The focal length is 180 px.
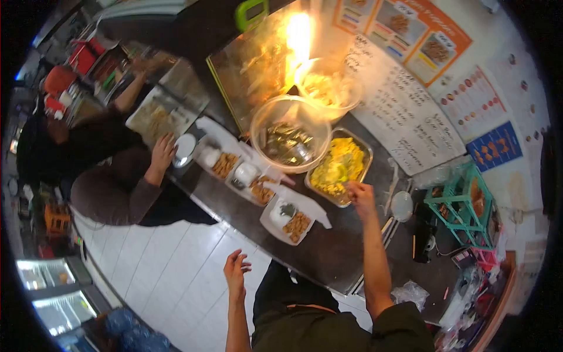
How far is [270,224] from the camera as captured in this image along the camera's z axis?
652 millimetres

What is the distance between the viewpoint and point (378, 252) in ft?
1.32

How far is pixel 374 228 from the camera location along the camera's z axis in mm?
444

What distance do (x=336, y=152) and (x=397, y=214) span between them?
0.42 metres

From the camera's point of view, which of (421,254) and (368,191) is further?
(421,254)

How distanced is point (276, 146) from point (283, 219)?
0.28 meters

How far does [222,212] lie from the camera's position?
0.69 m

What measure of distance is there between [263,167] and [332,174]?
301 mm

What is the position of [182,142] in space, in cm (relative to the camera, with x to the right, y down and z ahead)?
(-43.6, -14.4, 72.7)

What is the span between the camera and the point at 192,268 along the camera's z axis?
1336mm

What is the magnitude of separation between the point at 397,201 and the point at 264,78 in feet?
2.47

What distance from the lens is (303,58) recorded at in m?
0.60

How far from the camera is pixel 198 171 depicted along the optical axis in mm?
723

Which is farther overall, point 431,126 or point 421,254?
point 421,254

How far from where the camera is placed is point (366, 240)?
0.45m

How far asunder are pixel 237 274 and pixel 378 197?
0.69 metres

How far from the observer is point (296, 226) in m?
0.68

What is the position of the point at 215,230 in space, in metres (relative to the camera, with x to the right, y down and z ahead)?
(-0.530, 0.475, 1.397)

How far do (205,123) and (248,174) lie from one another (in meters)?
0.27

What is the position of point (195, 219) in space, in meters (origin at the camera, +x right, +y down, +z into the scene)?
(-0.671, 0.364, 1.319)

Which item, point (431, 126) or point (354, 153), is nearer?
point (431, 126)
